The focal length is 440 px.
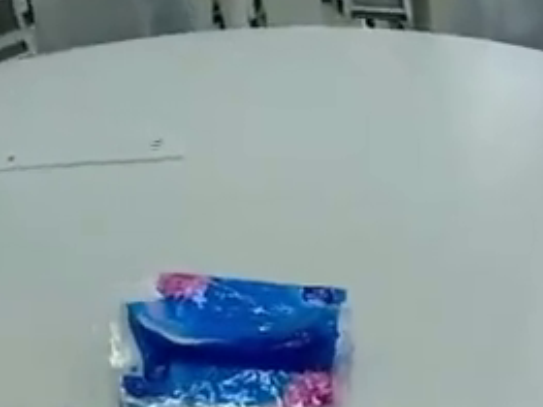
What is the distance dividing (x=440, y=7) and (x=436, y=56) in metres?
2.49

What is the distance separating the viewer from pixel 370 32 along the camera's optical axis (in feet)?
3.02

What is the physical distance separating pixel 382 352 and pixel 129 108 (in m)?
0.49

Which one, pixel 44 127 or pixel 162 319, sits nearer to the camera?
pixel 162 319

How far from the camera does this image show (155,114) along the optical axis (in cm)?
56.5

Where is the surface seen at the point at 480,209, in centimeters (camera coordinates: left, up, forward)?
(-20.2, 0.0, 38.3)

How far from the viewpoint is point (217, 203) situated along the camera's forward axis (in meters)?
0.39

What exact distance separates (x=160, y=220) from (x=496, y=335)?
11.43 inches

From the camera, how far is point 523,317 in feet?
0.92

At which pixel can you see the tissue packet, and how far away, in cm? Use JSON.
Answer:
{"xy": [242, 352], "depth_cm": 23.6}

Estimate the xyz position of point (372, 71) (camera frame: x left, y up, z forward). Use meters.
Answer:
(-0.175, 0.216, 0.689)

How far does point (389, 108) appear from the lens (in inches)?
22.13

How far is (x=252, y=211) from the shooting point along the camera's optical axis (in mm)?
379

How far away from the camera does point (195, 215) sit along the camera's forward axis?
1.238ft

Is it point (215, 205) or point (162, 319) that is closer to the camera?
point (162, 319)

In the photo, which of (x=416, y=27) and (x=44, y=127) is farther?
(x=416, y=27)

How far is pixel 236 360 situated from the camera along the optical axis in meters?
0.24

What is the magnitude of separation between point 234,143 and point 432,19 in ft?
9.67
